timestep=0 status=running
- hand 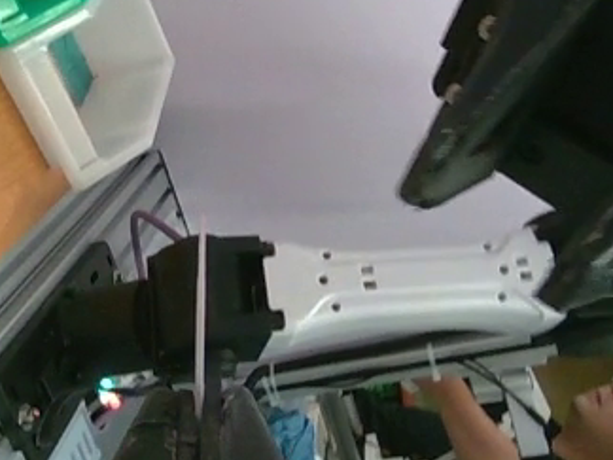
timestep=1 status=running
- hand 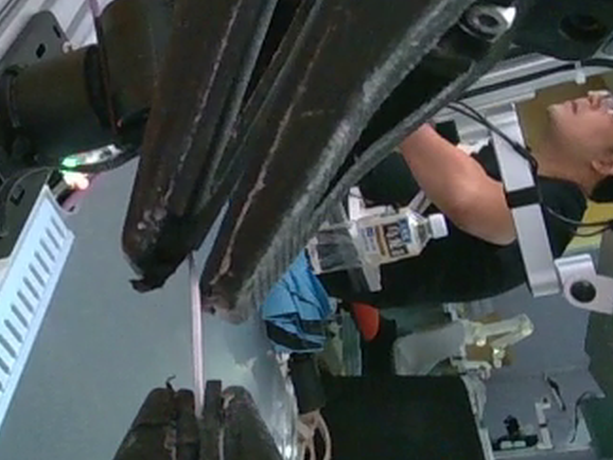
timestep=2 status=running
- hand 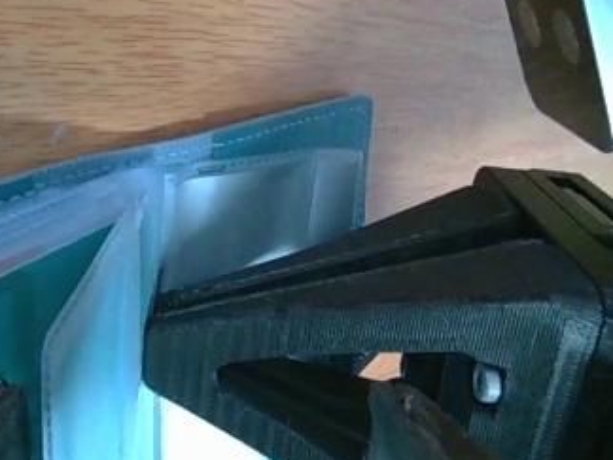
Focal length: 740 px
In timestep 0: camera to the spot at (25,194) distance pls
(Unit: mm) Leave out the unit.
500
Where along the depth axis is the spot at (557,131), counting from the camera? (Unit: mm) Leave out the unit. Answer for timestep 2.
321
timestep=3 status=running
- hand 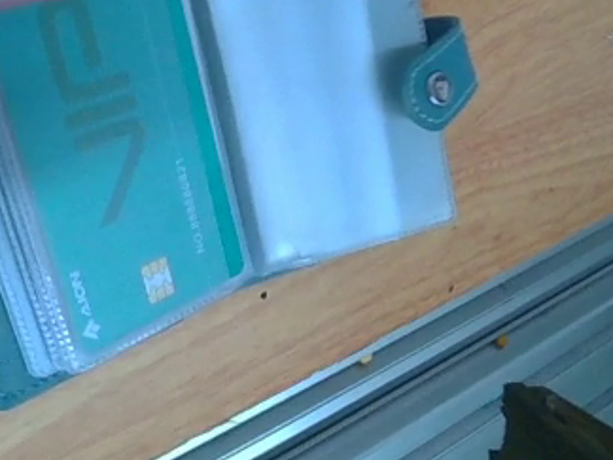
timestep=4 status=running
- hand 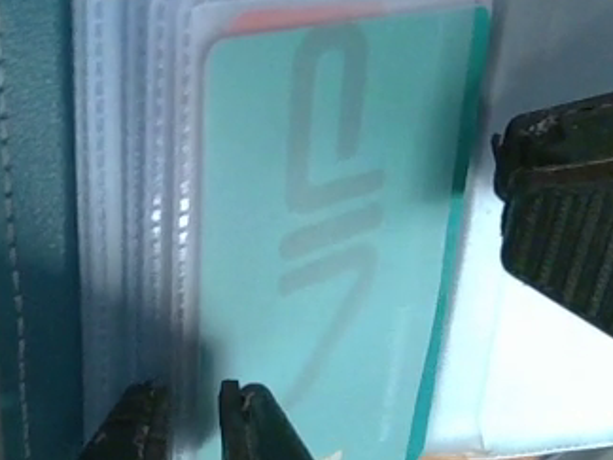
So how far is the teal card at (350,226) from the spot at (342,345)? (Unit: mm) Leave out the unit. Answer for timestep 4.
20
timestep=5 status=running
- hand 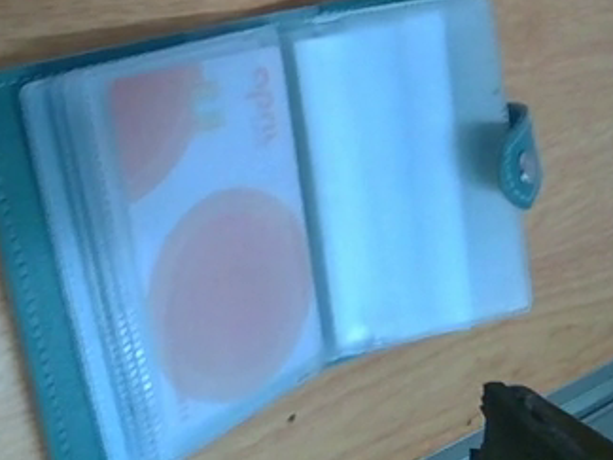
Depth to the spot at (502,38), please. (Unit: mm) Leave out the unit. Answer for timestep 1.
120
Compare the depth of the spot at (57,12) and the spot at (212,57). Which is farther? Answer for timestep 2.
spot at (212,57)
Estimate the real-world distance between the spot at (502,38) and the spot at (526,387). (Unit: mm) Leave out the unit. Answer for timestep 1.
3742
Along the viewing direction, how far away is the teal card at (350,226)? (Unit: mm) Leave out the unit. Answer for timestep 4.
108
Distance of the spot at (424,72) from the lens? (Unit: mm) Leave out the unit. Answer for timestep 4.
109
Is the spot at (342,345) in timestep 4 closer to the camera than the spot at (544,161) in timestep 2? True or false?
True
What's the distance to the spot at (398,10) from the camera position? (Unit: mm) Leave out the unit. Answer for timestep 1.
83
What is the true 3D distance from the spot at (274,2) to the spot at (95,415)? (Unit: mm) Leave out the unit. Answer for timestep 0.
419
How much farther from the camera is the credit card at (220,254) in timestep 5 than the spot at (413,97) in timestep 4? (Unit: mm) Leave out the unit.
72
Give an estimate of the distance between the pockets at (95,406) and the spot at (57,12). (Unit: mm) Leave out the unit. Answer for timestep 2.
66
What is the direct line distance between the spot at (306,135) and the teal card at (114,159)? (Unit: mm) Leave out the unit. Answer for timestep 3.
59
